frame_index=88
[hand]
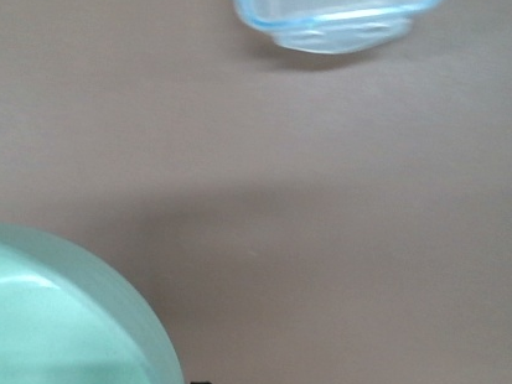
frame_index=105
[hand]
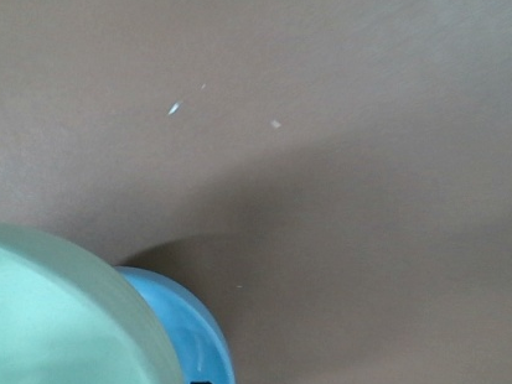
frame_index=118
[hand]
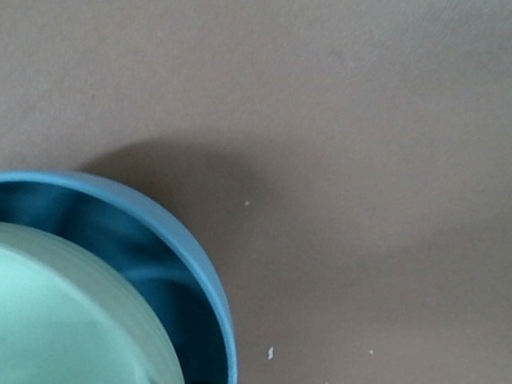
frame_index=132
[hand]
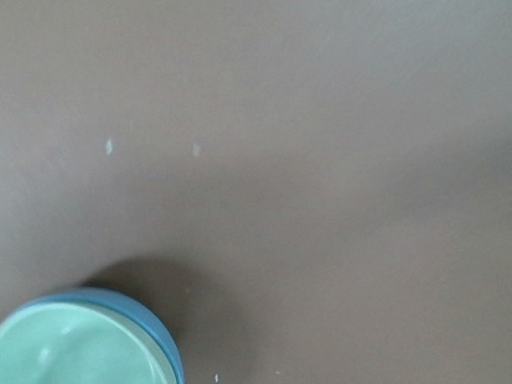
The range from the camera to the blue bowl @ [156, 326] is 29.1 centimetres.
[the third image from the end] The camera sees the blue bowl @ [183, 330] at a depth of 26.8 centimetres.
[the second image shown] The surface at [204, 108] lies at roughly 27.4 centimetres from the camera.
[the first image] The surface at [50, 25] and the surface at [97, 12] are 4.5 centimetres apart.
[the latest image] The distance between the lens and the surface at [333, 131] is 30.1 centimetres.
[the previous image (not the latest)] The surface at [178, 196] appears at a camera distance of 20.4 centimetres.
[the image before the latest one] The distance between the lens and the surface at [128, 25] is 19.0 centimetres.
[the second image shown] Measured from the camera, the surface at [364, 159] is 27.0 centimetres away.
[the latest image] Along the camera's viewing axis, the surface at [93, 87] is 30.3 centimetres out.
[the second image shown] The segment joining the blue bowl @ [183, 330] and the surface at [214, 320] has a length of 2.8 centimetres.
